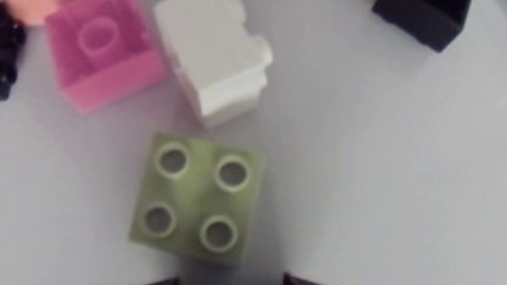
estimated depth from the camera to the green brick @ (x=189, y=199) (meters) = 0.10
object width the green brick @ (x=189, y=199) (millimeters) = 30
